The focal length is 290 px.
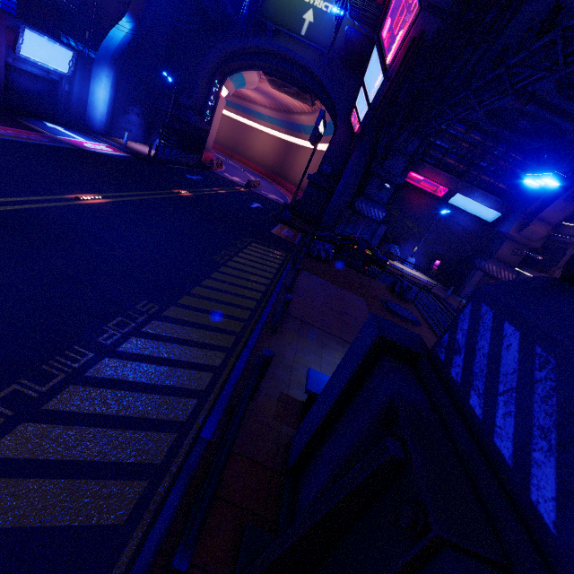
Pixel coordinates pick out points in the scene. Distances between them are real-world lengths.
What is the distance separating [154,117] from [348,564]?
3292 centimetres

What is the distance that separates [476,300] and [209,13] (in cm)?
2920

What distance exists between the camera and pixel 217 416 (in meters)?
4.67

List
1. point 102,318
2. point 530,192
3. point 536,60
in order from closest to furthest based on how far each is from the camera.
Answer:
point 102,318 < point 536,60 < point 530,192

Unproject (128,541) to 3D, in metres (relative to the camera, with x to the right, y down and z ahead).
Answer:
(-1.71, 2.74, 3.09)

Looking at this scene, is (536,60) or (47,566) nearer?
(47,566)

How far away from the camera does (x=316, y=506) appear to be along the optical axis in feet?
7.98

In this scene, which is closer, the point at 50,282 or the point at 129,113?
the point at 50,282

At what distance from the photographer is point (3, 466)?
3197 millimetres

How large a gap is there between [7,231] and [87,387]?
5341mm

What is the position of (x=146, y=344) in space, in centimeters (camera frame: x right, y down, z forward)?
(-276, 114, 565)

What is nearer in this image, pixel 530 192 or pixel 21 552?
pixel 21 552

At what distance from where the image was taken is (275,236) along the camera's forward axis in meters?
17.9

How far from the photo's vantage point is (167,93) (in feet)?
86.1

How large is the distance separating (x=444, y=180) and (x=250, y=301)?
24.4 meters

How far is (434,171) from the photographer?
25.3 meters

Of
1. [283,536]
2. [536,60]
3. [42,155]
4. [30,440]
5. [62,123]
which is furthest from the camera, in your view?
[62,123]

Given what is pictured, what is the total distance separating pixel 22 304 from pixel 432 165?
1169 inches

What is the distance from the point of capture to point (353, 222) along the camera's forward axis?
82.8 feet

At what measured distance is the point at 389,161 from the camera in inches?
914

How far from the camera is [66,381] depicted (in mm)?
4340

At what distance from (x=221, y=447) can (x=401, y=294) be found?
51.2 feet

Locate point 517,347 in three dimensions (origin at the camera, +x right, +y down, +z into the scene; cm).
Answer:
(180, 47, 225)
